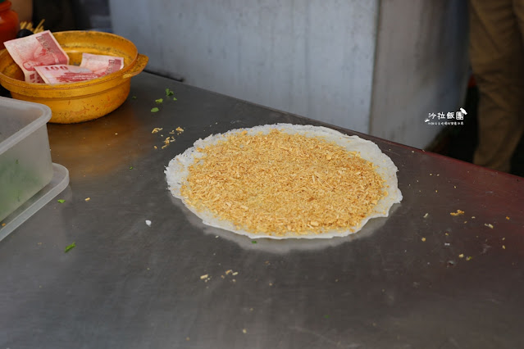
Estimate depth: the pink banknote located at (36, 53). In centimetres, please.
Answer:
Approx. 113.5 centimetres.
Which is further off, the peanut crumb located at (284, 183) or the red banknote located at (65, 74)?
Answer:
The red banknote.
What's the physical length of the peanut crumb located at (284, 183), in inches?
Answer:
Approx. 10.2 inches.
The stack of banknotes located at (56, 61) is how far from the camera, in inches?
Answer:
Approx. 45.3 inches.
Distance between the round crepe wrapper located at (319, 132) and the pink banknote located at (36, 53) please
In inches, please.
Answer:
Approx. 17.6 inches.
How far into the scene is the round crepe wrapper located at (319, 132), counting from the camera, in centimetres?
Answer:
Approx. 107.4 centimetres.
